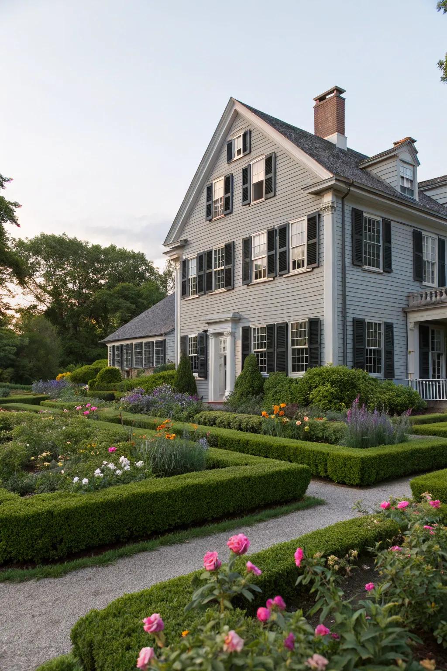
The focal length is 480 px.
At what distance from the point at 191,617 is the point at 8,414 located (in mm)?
10008

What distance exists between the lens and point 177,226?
21.0 meters

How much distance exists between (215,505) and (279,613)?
12.5 feet

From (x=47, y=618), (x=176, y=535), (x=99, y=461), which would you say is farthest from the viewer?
(x=99, y=461)

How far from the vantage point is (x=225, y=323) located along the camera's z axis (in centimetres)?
1795

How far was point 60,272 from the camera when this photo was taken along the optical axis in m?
52.3

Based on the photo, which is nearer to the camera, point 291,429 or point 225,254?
point 291,429

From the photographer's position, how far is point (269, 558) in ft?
11.9

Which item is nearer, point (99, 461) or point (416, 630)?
point (416, 630)

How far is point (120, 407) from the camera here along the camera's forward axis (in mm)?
14742

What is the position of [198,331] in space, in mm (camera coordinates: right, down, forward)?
(-1032, -153, 19766)

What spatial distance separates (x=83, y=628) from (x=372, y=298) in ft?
45.7

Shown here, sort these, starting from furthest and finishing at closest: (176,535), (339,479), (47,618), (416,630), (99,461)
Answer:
(339,479) → (99,461) → (176,535) → (47,618) → (416,630)

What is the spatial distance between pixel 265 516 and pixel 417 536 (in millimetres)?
2889

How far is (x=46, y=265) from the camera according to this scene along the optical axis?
5216 centimetres

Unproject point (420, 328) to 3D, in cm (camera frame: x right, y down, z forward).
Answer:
(676, -25, 1652)

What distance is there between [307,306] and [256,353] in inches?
110

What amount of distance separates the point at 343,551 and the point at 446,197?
2042cm

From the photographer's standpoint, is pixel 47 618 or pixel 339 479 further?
pixel 339 479

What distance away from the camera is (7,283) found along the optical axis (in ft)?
156

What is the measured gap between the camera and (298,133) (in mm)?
17609

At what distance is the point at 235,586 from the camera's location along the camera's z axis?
2.12m

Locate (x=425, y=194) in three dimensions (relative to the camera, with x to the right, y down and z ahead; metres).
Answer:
(8.91, -6.20, 21.17)
